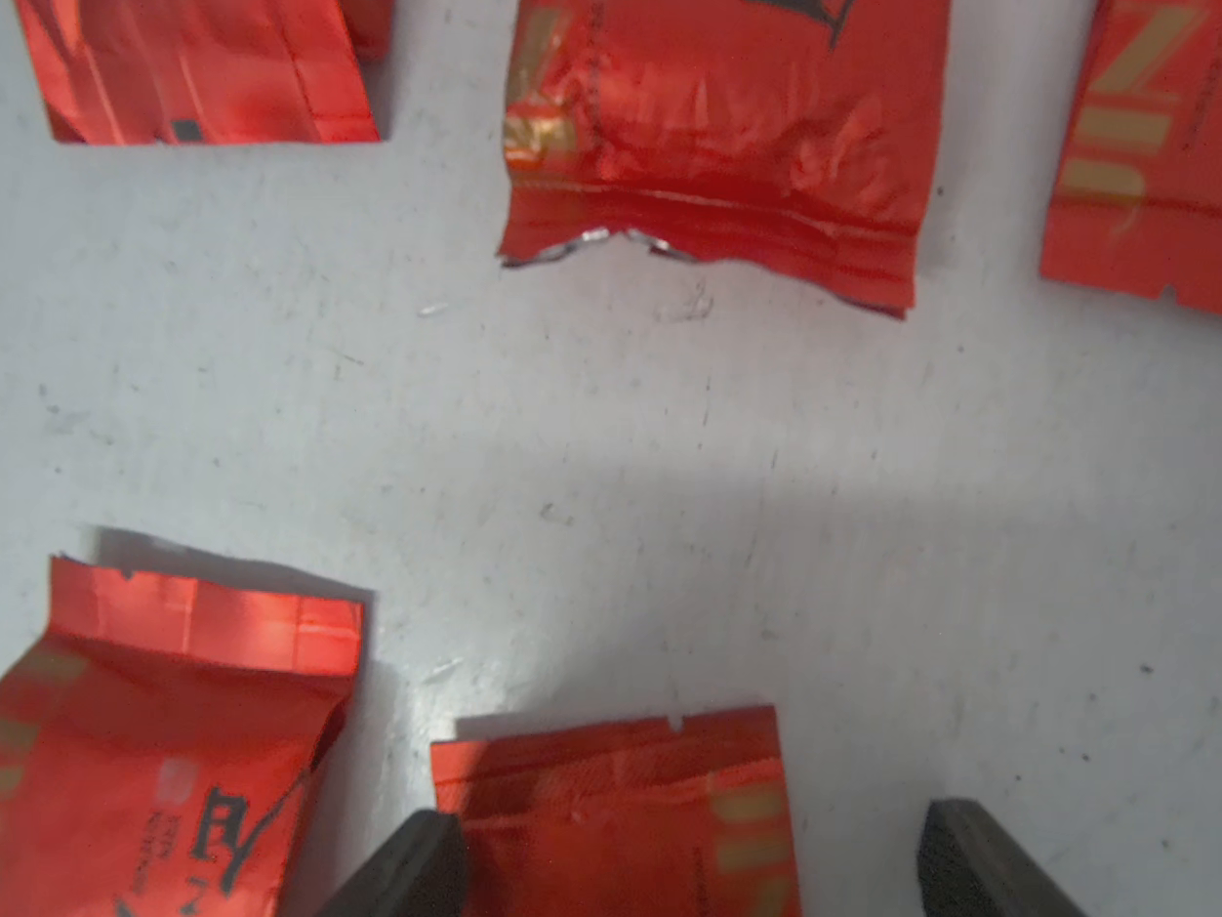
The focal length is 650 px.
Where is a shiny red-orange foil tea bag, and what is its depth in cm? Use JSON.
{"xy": [617, 879], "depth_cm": 8.8}
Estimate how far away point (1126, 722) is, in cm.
9.1
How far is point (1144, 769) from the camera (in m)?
0.091
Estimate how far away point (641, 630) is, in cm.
10.0
